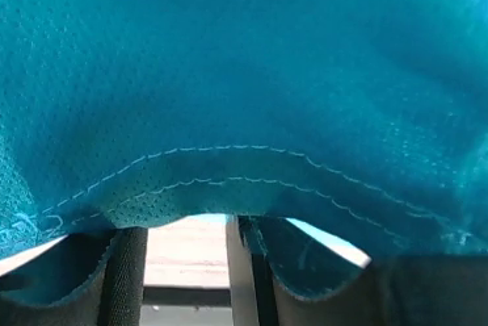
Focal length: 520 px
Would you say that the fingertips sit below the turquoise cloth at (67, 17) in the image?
Yes
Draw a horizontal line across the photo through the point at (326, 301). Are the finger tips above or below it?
Above
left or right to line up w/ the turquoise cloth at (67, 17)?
Left
